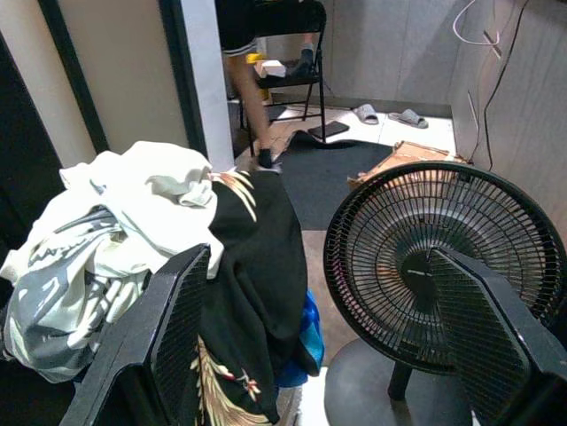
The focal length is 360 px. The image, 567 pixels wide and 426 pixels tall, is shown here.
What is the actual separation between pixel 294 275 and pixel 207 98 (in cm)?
102.4

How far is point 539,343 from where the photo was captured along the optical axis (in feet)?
0.229

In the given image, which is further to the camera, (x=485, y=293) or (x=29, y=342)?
(x=29, y=342)

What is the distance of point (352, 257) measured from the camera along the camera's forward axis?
0.577 meters

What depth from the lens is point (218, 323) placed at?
1.082 ft

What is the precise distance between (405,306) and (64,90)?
960mm

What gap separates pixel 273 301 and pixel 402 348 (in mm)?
333

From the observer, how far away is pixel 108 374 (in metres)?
0.065

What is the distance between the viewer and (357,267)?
57.8cm

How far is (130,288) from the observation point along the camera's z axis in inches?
13.42

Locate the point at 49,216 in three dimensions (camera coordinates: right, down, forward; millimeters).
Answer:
(-244, 7, 366)

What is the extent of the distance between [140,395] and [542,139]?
83.6 centimetres

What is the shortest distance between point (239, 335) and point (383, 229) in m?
0.302

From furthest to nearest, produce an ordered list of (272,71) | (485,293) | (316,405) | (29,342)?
(272,71) → (316,405) → (29,342) → (485,293)

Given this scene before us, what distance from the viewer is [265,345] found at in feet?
1.063

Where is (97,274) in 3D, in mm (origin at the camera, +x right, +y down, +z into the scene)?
(-174, 60, 329)

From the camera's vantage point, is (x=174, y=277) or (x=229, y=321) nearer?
(x=174, y=277)

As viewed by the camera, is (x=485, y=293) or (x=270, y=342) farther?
(x=270, y=342)

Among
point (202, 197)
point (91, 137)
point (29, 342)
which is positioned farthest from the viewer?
point (91, 137)

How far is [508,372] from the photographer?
0.073 metres

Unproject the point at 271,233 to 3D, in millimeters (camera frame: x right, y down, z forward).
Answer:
(-13, 26, 387)

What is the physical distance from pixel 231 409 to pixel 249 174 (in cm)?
25.3

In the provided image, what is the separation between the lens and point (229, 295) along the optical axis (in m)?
0.342
